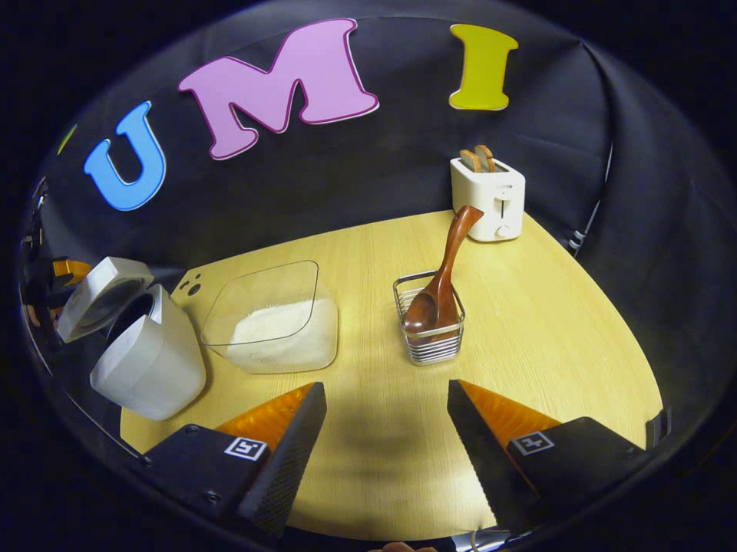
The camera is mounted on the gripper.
Q: what is distance of the boxy white toaster at (488, 198) to the camera
I need it in centimetres.
A: 41.2cm
Q: what is distance of the brown wooden spoon at (441, 285) to the camera
I need it in centimetres.
A: 27.7cm
Q: what is distance of the light wood-grain tabletop at (560, 330) to the camera
I need it in centimetres.
A: 28.8cm
Q: what is distance of the spot at pixel (367, 216) to the camera
I need it in centimetres.
A: 62.7cm
Q: what is distance of the spot at pixel (425, 418) to the camera
I need it in centimetres.
A: 25.2cm
Q: what is distance of the spot at pixel (328, 422) to the camera
I need it in centimetres.
A: 27.1cm
Q: in the picture how much farther away the spot at pixel (190, 203) is than the spot at pixel (471, 379)
I need it in centimetres.
A: 19.8cm
